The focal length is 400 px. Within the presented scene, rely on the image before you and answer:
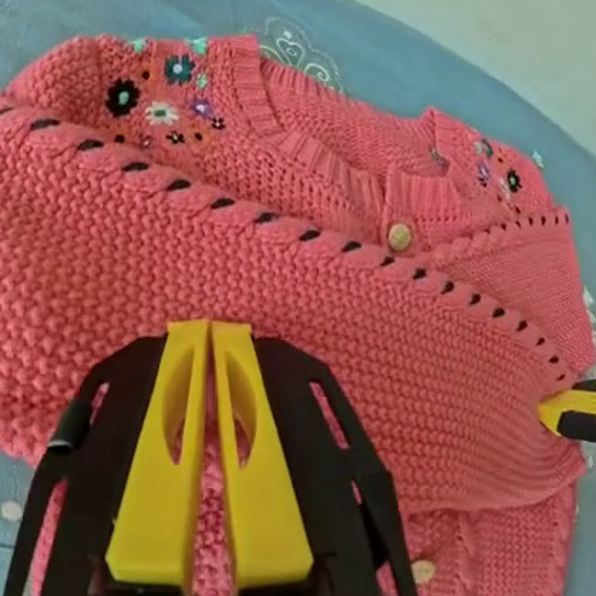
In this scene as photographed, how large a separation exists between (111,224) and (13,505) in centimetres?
16.6

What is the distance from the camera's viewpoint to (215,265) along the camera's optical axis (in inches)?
8.42

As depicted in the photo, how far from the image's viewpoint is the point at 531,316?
330 millimetres

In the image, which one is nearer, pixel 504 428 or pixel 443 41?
pixel 504 428

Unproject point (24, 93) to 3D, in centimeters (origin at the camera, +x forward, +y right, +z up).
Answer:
(18.5, -15.5, 13.0)

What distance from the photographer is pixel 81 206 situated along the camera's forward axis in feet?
0.618

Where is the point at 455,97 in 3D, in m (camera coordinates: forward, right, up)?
(0.462, 0.208, 0.251)

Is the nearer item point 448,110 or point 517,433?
point 517,433

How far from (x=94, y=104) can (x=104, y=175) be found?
6.9 cm

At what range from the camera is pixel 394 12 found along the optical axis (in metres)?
0.457

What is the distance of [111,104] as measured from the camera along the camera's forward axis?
229 millimetres

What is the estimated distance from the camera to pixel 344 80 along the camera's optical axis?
370 millimetres

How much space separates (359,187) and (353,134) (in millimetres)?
64

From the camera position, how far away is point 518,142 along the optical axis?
0.511 meters

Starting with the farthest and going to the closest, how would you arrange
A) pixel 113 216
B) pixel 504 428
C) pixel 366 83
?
pixel 366 83
pixel 504 428
pixel 113 216

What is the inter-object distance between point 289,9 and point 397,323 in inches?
13.86

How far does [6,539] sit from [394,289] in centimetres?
27.5

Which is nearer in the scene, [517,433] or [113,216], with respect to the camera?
[113,216]

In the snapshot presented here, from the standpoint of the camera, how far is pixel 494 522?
0.294 metres

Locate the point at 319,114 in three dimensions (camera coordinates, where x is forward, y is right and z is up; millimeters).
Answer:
(317, 22, 152)

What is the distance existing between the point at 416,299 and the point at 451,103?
0.327 m

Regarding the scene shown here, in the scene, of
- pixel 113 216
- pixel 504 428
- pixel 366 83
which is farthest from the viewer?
pixel 366 83

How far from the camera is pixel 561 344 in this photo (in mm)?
332
